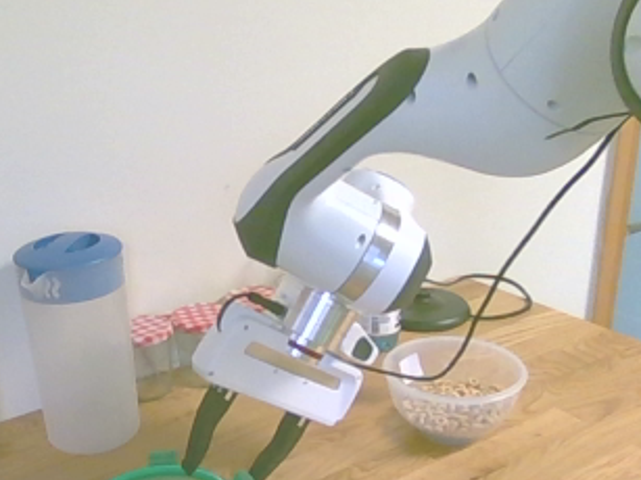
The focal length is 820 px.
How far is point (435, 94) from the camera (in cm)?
55.6
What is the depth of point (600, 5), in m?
0.458
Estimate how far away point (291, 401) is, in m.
0.858
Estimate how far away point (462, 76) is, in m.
0.541
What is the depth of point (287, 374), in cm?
84.3
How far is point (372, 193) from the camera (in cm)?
78.9
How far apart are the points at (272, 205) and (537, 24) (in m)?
0.260
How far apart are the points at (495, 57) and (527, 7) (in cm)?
3.5
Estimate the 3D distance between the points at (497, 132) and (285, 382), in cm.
37.6
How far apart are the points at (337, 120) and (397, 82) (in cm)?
6.7
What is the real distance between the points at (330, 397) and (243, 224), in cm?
25.3
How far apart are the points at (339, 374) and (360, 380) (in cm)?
2.5
